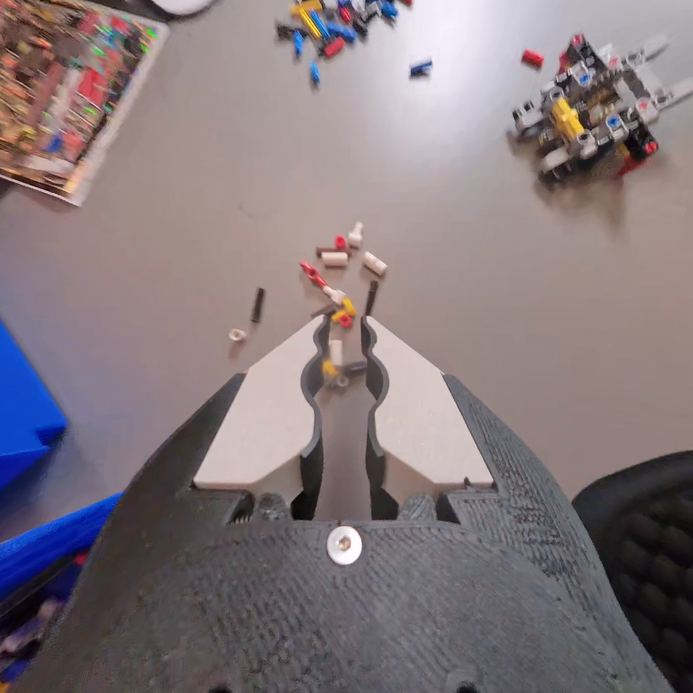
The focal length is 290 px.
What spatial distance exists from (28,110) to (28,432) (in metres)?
0.256

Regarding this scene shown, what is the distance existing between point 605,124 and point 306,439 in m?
0.244

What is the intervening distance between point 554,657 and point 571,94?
0.270 metres

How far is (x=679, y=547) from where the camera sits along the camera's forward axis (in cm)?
14.9

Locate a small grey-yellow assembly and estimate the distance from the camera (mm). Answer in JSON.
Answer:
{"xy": [588, 112], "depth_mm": 177}

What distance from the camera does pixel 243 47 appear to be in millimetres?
224

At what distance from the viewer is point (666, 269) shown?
182 mm

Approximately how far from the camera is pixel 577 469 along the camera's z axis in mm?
175

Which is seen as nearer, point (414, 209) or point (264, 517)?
point (264, 517)

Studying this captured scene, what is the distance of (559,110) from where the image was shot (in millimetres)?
178

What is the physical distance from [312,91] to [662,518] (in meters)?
0.344

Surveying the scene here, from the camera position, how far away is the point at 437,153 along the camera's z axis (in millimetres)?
203

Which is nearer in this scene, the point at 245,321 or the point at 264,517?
the point at 264,517

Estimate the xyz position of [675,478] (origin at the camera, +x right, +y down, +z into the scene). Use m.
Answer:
(0.177, 0.071, 0.157)

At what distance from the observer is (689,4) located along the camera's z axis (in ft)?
0.651

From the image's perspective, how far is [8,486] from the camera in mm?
201

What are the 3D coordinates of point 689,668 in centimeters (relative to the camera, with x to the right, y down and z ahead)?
(16.9, 15.8, 14.3)

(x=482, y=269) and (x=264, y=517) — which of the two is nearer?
(x=264, y=517)
